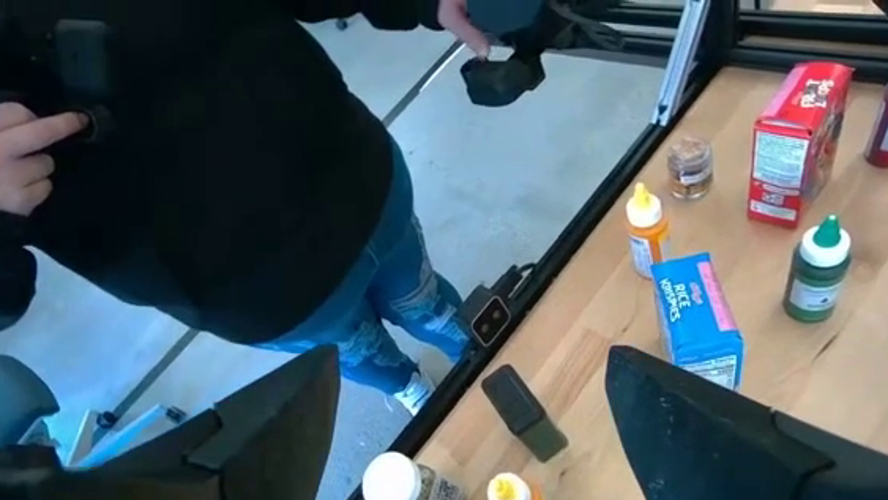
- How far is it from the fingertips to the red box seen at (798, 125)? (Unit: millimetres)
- roughly 407 millimetres
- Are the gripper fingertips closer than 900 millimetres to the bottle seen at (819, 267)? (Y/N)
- Y
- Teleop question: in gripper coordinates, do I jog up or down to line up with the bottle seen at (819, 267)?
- down
